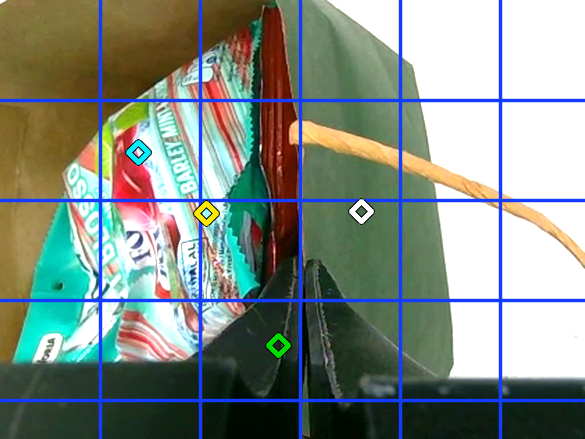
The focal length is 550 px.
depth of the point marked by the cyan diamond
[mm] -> Approx. 195 millimeters
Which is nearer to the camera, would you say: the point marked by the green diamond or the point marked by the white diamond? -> The point marked by the green diamond
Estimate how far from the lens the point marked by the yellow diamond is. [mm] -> Approx. 177 millimeters
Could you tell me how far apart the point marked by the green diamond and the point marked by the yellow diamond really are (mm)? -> Approx. 95 millimeters
